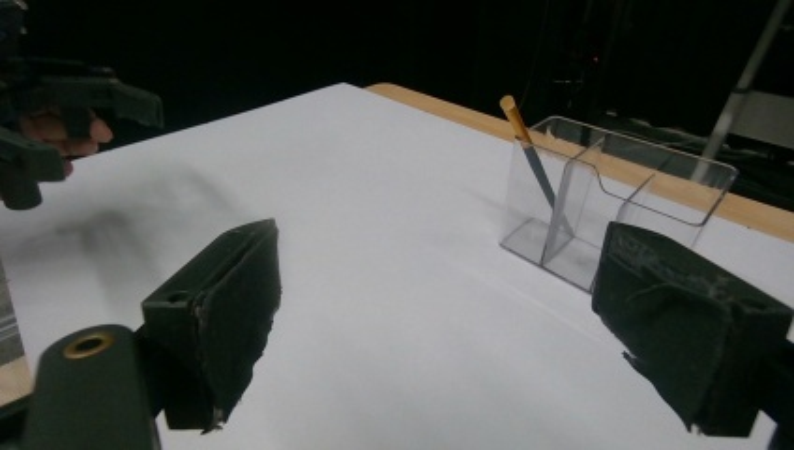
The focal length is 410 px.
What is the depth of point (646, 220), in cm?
24.9
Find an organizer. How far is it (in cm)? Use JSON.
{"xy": [624, 180], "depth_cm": 30.0}
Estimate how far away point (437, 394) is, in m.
0.25
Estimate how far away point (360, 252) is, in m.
0.35
